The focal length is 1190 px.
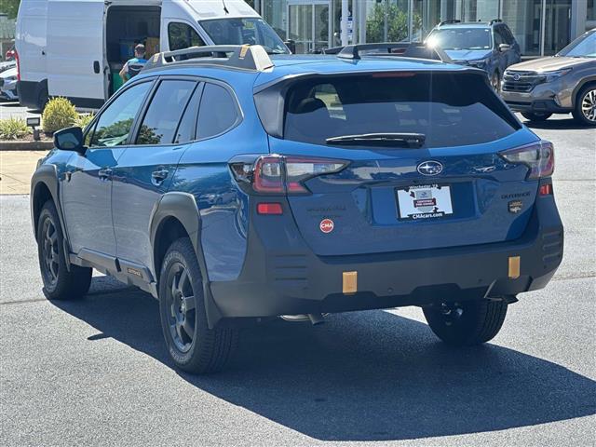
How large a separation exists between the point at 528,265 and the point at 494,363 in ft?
2.55

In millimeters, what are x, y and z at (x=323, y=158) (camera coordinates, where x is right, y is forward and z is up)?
(124, 5750, 313)

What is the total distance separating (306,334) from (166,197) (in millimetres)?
1535

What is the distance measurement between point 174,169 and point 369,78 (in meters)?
1.20

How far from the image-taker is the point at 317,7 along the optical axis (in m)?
43.5

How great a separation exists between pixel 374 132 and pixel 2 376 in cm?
245

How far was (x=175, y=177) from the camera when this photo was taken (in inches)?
256

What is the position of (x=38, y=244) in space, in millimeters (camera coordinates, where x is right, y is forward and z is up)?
(-1928, 8844, -156)

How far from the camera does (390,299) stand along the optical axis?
589 cm

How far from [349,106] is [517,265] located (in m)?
1.19

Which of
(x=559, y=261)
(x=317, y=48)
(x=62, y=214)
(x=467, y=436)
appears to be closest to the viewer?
(x=467, y=436)

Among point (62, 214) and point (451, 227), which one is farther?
point (62, 214)

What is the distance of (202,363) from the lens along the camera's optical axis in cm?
631

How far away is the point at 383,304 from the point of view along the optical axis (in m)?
5.91

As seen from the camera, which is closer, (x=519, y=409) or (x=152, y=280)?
(x=519, y=409)

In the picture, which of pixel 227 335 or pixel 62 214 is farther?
pixel 62 214

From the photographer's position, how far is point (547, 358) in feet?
22.3

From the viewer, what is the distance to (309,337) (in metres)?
7.43

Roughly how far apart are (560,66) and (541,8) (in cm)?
1889

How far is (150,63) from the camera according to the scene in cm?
772

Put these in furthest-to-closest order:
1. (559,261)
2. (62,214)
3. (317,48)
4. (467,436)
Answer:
(317,48) > (62,214) > (559,261) > (467,436)

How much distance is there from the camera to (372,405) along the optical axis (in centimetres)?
587

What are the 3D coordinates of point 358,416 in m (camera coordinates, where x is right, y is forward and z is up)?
(0.29, 5.68, -0.92)
